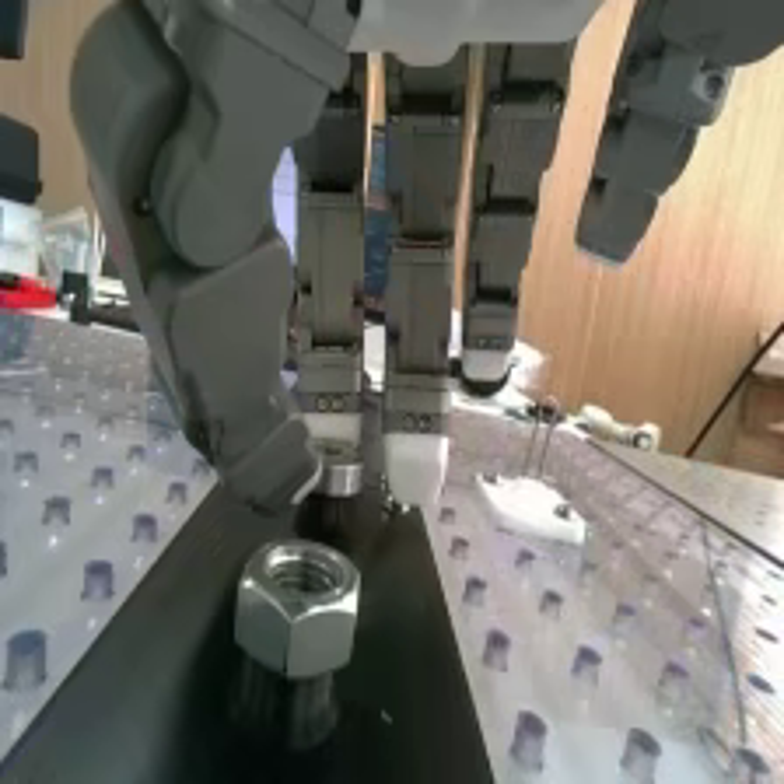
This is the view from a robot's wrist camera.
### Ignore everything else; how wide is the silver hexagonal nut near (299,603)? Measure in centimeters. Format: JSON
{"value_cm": 1.7}

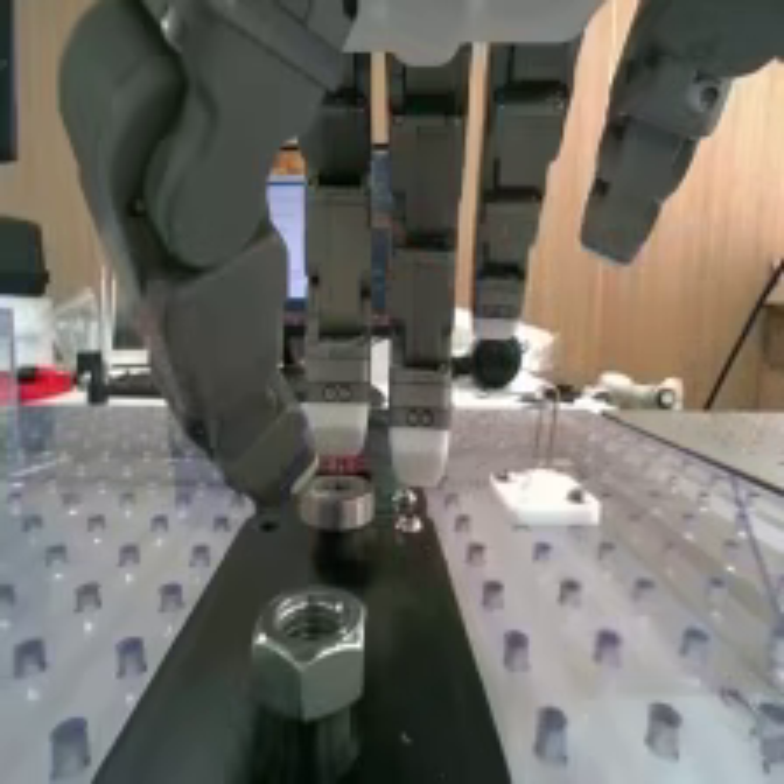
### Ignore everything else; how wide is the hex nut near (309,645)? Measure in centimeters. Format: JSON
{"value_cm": 1.7}

